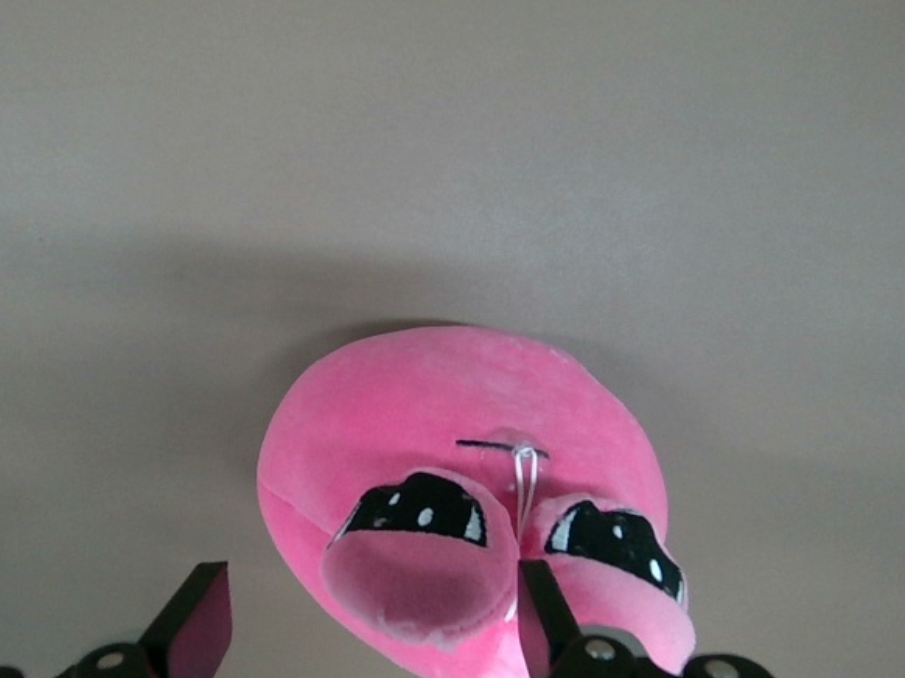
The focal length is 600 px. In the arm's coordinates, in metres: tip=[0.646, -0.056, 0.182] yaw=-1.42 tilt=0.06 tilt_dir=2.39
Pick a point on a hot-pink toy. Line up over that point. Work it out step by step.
Hot-pink toy: at (434, 456)
Going straight down, the gripper lands at: (377, 558)
Gap right in the image: about 0.017 m
Gap up in the image: about 0.018 m
Image right, in the arm's axes = (cos(yaw), sin(yaw)) = (cos(-1.42), sin(-1.42)) = (0.150, -0.989)
Image up, in the arm's axes = (-sin(yaw), cos(yaw)) = (0.989, 0.150)
Move = gap right * image right + gap up * image up = 0.017 * (0.150, -0.989) + 0.018 * (0.989, 0.150) = (0.020, -0.014) m
Target = tip + move = (0.646, -0.056) + (0.020, -0.014) = (0.666, -0.070) m
Length of the move = sqrt(0.020^2 + (-0.014)^2) = 0.024 m
Lined up before moving (within 0.02 m)? 0.024 >= 0.02, so no
